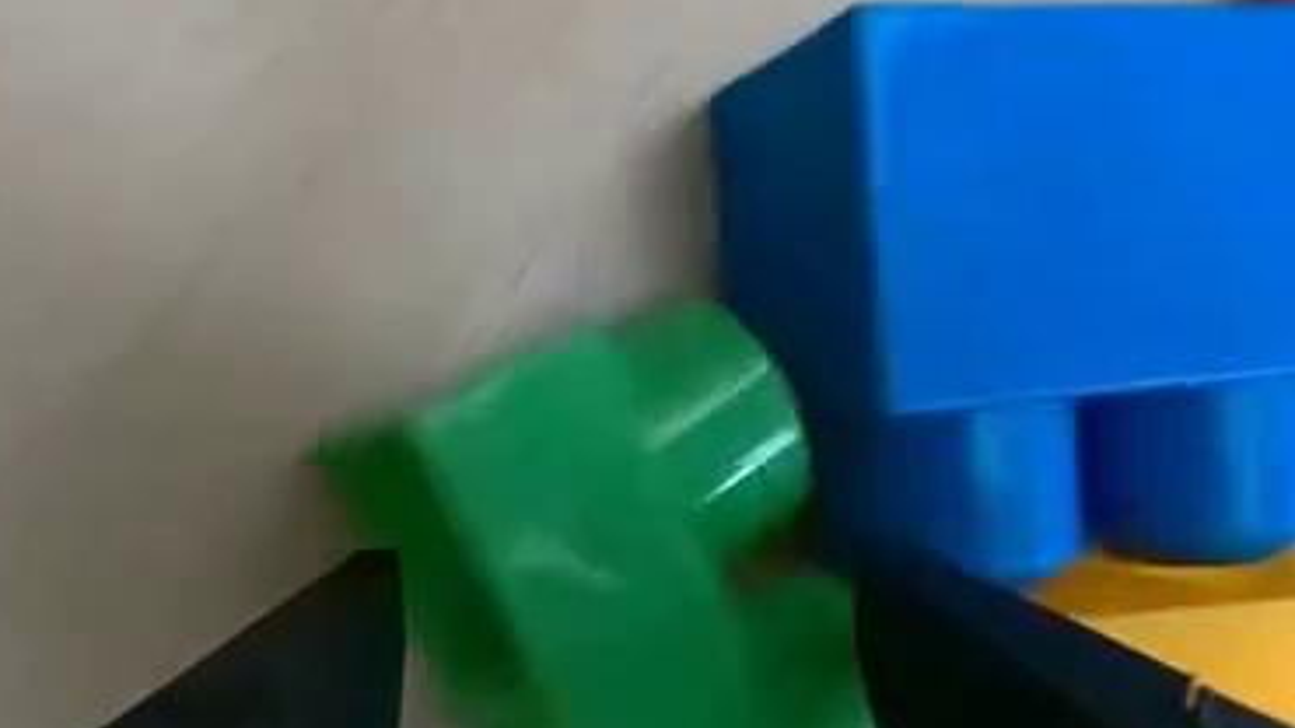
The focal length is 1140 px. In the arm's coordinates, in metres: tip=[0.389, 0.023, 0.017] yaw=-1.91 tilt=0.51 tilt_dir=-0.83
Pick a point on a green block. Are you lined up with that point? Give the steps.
Green block: at (572, 491)
Going straight down, the gripper lands at: (620, 616)
Offset right in the picture ≈ -0.009 m
Offset up in the picture ≈ 0.012 m
Picture right, in the arm's axes = (cos(yaw), sin(yaw)) = (cos(-1.91), sin(-1.91)) = (-0.333, -0.943)
Picture up, in the arm's axes = (-sin(yaw), cos(yaw)) = (0.943, -0.333)
Move = offset right × picture right + offset up × picture up = -0.009 × (-0.333, -0.943) + 0.012 × (0.943, -0.333) = (0.014, 0.004) m
Goal = tip + move = (0.389, 0.023) + (0.014, 0.004) = (0.403, 0.027) m
Distance to move = √(0.014² + 0.004²) = 0.015 m
Lined up (within 0.02 m)? 0.015 < 0.02, so yes
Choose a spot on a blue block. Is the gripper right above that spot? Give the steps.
Blue block: at (1062, 197)
Going straight down, the gripper lands at: (620, 616)
Offset right in the picture ≈ 0.039 m
Offset up in the picture ≈ 0.040 m
Picture right, in the arm's axes = (cos(yaw), sin(yaw)) = (cos(-1.91), sin(-1.91)) = (-0.333, -0.943)
Picture up, in the arm's axes = (-sin(yaw), cos(yaw)) = (0.943, -0.333)
Move = offset right × picture right + offset up × picture up = 0.039 × (-0.333, -0.943) + 0.040 × (0.943, -0.333) = (0.025, -0.050) m
Goal = tip + move = (0.389, 0.023) + (0.025, -0.050) = (0.414, -0.027) m
Distance to move = √(0.025² + (-0.050)²) = 0.056 m
Lined up (within 0.02 m)? 0.056 ≥ 0.02, so no
